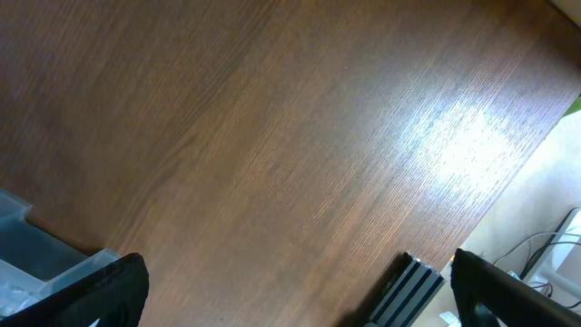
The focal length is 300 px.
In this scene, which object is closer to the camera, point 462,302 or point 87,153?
point 462,302

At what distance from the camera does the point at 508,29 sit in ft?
1.185

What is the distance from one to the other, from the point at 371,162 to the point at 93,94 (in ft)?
1.166

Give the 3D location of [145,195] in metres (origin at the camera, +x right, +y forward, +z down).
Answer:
(-0.183, 0.378, 0.043)

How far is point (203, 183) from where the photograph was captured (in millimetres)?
378

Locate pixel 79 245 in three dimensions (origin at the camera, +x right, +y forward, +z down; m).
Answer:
(-0.276, 0.386, 0.110)

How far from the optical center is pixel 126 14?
1.110 feet

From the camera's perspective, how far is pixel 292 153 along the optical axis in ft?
1.236

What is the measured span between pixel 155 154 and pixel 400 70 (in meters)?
0.324

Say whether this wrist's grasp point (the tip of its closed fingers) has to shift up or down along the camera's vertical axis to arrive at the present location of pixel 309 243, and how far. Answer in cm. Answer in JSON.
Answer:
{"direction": "down", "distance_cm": 7.6}

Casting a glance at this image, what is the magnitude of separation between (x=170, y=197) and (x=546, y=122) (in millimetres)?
502

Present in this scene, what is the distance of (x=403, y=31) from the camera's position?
356mm

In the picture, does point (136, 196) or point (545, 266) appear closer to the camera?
point (136, 196)

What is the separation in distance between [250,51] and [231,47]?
2.2 centimetres

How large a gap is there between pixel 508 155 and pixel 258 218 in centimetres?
34.5

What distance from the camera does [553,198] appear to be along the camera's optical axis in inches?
46.04

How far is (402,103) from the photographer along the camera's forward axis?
372 mm

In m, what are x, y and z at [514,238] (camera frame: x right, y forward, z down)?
(0.927, 1.194, 0.312)

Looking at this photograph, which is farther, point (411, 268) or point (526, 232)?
point (526, 232)

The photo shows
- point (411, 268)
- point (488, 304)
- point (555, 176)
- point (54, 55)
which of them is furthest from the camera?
point (555, 176)

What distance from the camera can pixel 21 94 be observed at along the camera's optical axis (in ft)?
1.145

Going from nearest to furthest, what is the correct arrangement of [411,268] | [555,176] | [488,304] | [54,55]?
[488,304], [54,55], [411,268], [555,176]

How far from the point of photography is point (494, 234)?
3.870ft

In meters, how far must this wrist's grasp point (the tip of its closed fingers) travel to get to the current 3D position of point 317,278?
0.342

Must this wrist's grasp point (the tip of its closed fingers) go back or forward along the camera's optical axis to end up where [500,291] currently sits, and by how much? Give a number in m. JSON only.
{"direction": "back", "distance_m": 0.024}

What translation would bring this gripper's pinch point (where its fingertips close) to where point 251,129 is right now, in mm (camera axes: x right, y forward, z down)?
(-46, 274, -76)

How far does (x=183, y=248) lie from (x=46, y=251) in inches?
6.54
